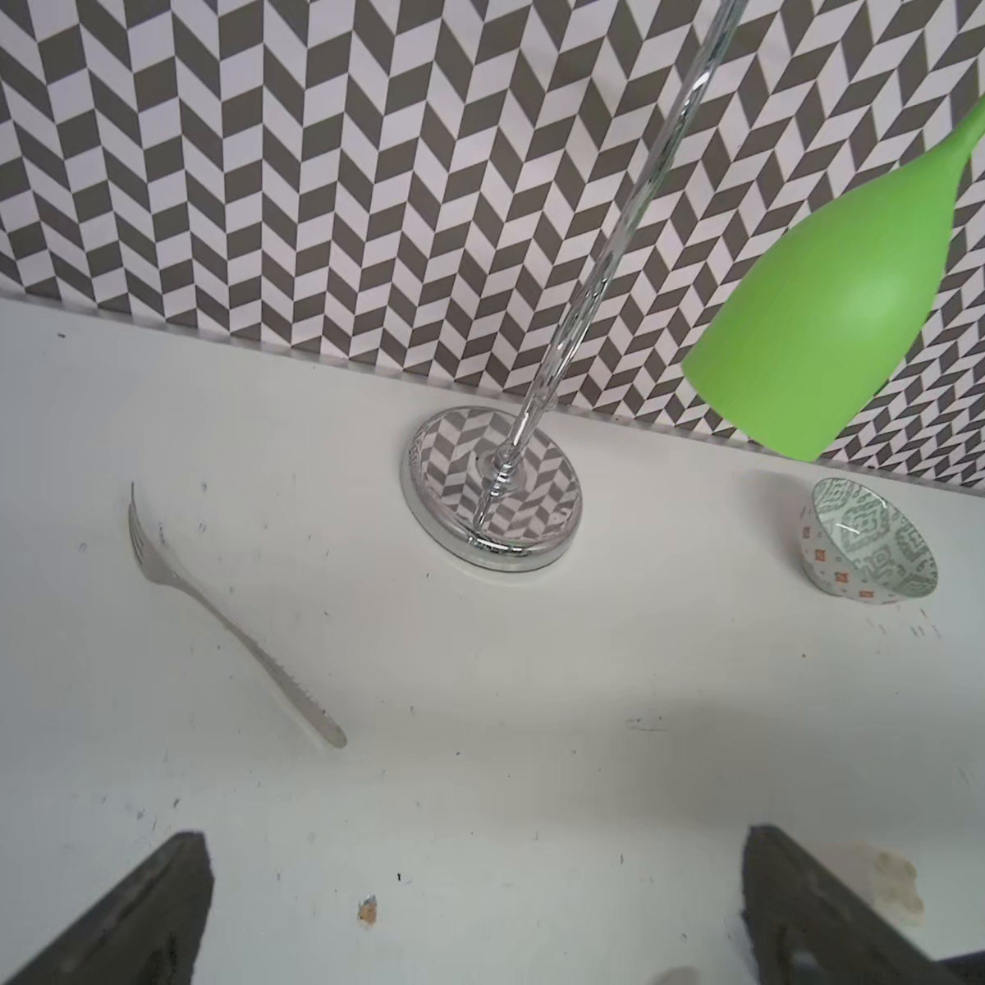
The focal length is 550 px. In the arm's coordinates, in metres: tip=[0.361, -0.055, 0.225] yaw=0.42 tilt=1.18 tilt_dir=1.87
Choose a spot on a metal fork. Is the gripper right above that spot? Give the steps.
Metal fork: pixel (157, 565)
Where the gripper would land: (313, 946)
Error right in the image ≈ -0.115 m
Error up in the image ≈ 0.165 m
Image right, in the arm's axes = (cos(yaw), sin(yaw)) = (cos(0.42), sin(0.42)) = (0.913, 0.408)
Image up, in the arm's axes = (-sin(yaw), cos(yaw)) = (-0.408, 0.913)
Move = error right × image right + error up × image up = -0.115 × (0.913, 0.408) + 0.165 × (-0.408, 0.913) = (-0.172, 0.104) m
Target = tip + move = (0.361, -0.055) + (-0.172, 0.104) = (0.189, 0.049) m
Distance to move = √((-0.172)² + 0.104²) = 0.201 m
Lined up (within 0.02 m)? 0.201 ≥ 0.02, so no
